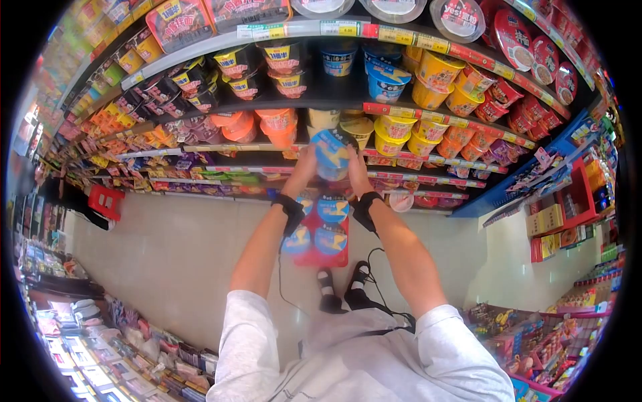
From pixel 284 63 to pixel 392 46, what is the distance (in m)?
0.394

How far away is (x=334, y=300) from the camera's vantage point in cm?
124.5

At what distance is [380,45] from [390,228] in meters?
0.635

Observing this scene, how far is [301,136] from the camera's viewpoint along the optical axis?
86.3cm

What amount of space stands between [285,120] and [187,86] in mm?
366

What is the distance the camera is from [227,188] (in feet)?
4.837

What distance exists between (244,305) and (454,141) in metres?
0.879

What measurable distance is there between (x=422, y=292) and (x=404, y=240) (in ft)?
0.308

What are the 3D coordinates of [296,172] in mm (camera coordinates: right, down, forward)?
(-50, -53, 454)

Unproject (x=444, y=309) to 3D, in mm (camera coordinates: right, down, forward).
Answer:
(168, 152, 207)

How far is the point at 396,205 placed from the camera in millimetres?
1349

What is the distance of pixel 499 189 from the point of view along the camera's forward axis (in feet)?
3.213

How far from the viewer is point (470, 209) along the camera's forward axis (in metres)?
1.404

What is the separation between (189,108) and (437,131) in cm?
94.4

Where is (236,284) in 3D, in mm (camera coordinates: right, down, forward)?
(-126, 135, 276)

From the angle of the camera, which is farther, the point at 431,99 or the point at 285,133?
the point at 285,133

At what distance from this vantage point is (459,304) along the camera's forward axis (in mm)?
1319

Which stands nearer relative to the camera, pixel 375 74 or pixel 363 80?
pixel 375 74

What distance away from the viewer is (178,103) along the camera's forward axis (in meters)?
0.596

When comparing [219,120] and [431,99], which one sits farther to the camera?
[219,120]

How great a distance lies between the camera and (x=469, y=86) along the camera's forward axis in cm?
42.3
